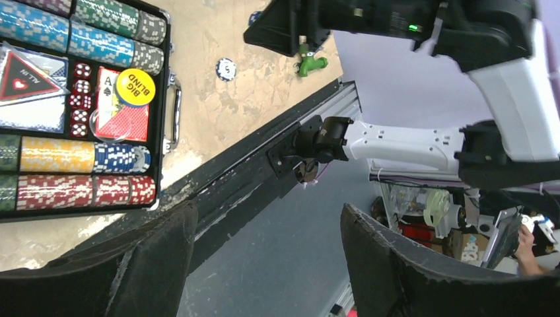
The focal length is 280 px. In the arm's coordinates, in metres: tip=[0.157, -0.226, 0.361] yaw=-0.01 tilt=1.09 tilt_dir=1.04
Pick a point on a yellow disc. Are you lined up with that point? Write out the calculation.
Yellow disc: at (135, 87)
Going straight down, the gripper lands at: (113, 183)
Offset right in the image ≈ 0.023 m
Offset up in the image ≈ 0.130 m
Image right, in the arm's axes = (cos(yaw), sin(yaw)) = (cos(-0.01), sin(-0.01)) = (1.000, -0.010)
Image up, in the arm's axes = (-sin(yaw), cos(yaw)) = (0.010, 1.000)
Move = offset right · image right + offset up · image up = 0.023 · (1.000, -0.010) + 0.130 · (0.010, 1.000) = (0.024, 0.130) m
New position = tip + move = (0.157, -0.226) + (0.024, 0.130) = (0.181, -0.096) m
Length of the move = √(0.024² + 0.130²) = 0.132 m
Lined up (within 0.02 m)? 0.132 ≥ 0.02, so no
